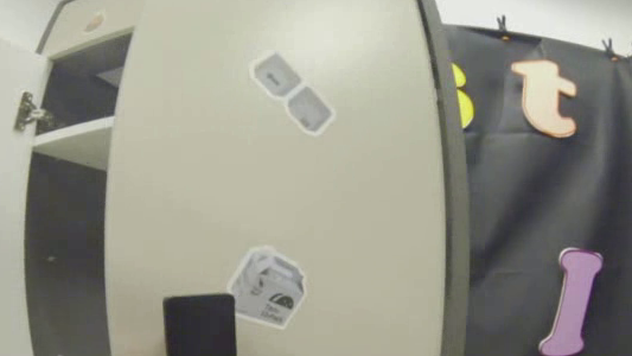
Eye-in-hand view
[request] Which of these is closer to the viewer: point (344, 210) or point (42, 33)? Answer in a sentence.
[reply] Point (344, 210) is the nearer one.
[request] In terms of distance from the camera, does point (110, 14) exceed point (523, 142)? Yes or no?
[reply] no
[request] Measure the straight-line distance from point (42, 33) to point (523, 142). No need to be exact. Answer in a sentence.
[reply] I'd say 0.99 metres.
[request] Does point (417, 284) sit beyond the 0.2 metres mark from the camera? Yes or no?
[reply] yes
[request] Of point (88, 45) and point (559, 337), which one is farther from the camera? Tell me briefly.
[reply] Farther: point (559, 337)
